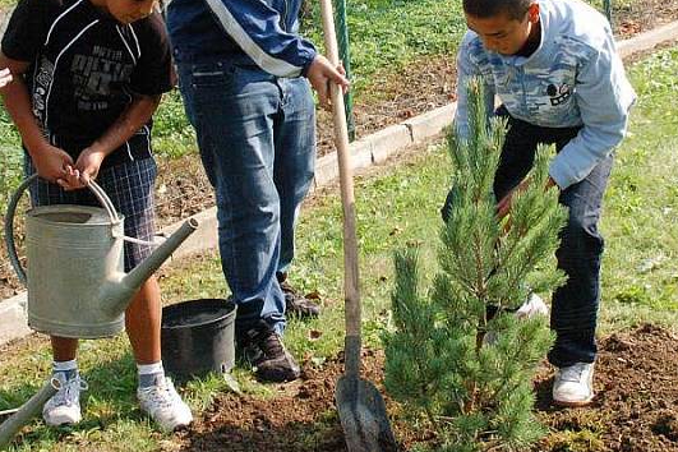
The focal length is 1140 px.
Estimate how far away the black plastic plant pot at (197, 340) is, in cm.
407.8
